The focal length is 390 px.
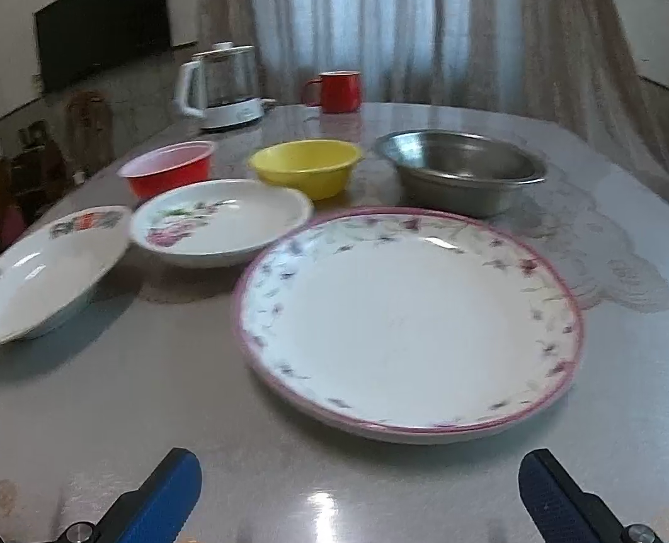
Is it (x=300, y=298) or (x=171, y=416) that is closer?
(x=171, y=416)

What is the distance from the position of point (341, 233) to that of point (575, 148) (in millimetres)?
609

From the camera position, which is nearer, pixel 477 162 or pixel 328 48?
pixel 477 162

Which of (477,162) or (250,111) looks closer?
(477,162)

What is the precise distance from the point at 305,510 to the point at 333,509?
0.040ft

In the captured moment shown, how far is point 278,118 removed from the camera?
753 millimetres

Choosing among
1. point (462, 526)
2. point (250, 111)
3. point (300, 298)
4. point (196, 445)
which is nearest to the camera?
point (462, 526)

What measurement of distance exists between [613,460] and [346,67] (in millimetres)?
1936

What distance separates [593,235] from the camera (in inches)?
13.12

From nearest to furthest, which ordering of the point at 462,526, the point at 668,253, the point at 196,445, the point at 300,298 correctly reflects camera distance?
the point at 462,526 < the point at 196,445 < the point at 300,298 < the point at 668,253

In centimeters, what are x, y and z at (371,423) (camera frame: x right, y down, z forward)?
(1.4, 6.1, 14.6)

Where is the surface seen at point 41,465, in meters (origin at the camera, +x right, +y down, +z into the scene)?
(-0.174, 0.101, 0.154)

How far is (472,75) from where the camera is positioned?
1641mm

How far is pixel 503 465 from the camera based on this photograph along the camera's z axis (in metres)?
0.151

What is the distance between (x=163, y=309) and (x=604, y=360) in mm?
304

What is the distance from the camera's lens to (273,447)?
0.168 meters

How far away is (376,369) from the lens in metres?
0.198

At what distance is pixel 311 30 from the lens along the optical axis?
1630 mm

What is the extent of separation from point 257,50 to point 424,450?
6.663 feet

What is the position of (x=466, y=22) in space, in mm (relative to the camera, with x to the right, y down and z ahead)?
(594, -1236, 1512)

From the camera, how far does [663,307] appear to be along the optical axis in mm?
239

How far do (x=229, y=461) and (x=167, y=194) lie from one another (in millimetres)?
270

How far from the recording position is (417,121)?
703mm
